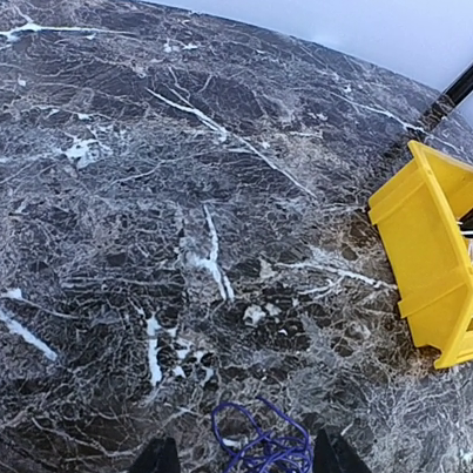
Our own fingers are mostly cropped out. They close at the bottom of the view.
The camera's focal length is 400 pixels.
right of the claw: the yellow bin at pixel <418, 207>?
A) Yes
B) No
A
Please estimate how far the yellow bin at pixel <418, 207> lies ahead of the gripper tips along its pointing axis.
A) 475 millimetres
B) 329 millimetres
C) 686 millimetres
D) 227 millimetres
D
